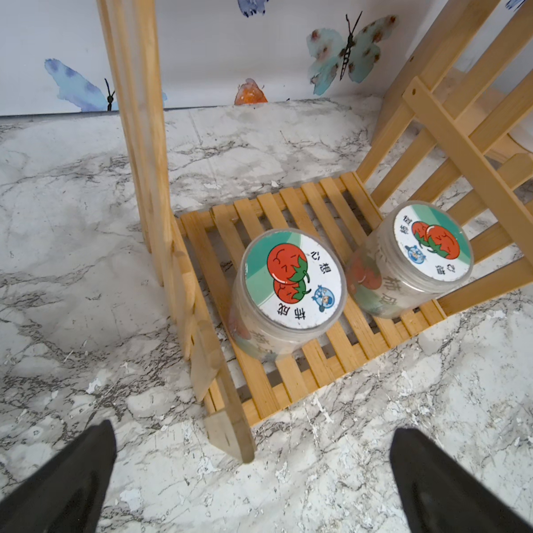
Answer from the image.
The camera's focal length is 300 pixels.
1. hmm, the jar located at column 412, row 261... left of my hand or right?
Right.
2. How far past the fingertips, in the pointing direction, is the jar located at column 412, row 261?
Approximately 16.3 centimetres.
